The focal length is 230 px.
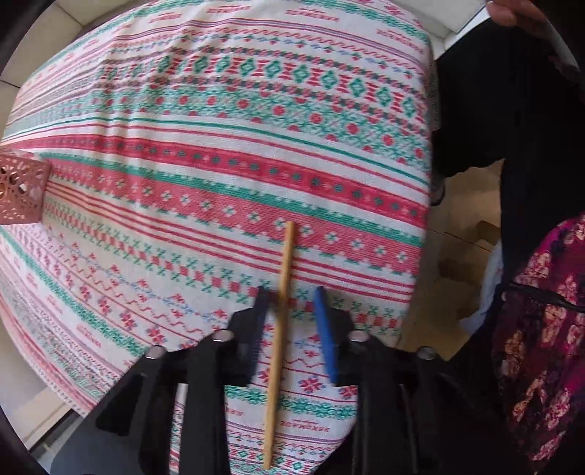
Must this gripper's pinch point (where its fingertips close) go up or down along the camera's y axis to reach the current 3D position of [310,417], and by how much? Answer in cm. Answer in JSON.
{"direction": "down", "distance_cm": 9.6}

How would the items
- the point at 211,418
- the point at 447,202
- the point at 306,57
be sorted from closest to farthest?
1. the point at 211,418
2. the point at 306,57
3. the point at 447,202

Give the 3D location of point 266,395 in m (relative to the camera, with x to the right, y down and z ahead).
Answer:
(-0.018, 0.106, 0.125)

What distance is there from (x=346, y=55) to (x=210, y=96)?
9.2cm

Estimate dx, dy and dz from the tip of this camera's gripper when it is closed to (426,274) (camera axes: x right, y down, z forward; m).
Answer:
(0.328, 0.052, 0.352)

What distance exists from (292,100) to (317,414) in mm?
209

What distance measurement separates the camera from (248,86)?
0.364 feet

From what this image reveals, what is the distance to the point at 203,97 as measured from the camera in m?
0.111

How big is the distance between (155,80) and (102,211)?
0.101 metres

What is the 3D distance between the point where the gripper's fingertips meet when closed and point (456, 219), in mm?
546

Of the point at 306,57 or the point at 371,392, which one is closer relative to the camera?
the point at 371,392

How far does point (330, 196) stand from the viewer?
0.117 m

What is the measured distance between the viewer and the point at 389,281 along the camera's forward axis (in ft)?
0.398

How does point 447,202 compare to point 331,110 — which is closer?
point 331,110

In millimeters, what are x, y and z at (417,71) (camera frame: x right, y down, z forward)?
(89, -120, 109)

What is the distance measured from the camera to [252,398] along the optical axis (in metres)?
0.126

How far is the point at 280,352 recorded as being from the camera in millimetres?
122

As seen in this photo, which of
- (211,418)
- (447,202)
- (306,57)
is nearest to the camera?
(211,418)

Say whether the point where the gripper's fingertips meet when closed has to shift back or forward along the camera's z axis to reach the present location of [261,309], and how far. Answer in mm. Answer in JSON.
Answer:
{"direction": "back", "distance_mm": 36}

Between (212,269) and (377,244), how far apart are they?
3.65 inches

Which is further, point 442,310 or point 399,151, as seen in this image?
point 442,310

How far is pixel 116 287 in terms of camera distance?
120 mm

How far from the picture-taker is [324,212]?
118mm

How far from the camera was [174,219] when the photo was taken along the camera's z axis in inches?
4.61

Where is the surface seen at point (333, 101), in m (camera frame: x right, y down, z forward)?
(0.024, -0.080, 0.112)

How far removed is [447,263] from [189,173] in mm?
594

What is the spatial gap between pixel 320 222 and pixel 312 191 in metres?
0.017
